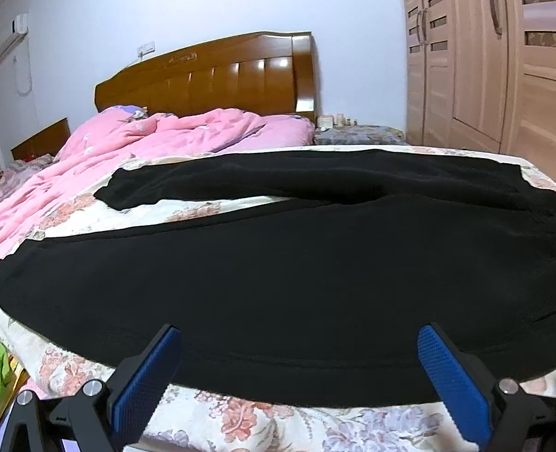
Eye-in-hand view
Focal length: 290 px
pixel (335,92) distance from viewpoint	174.1 centimeters
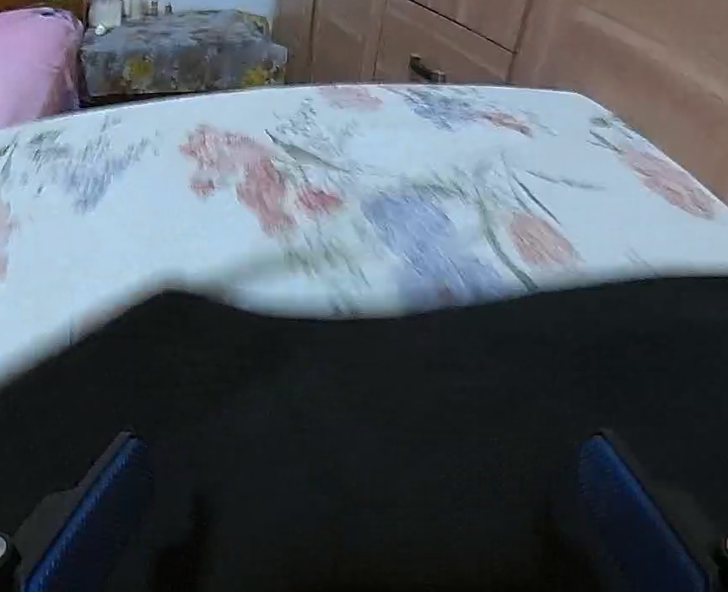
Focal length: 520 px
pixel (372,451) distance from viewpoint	15.2 centimeters
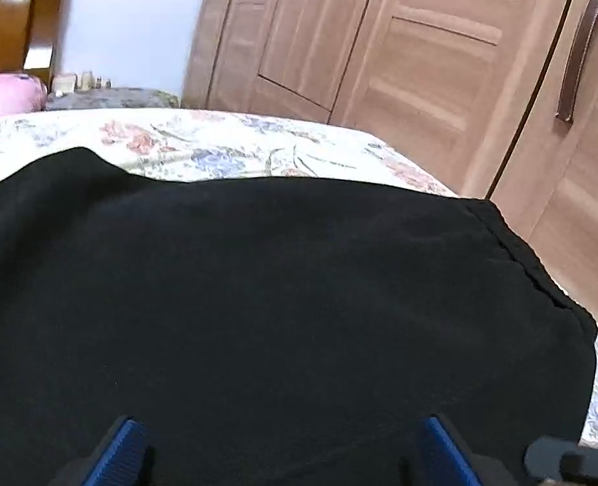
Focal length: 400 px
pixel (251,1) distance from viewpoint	111.6 centimeters
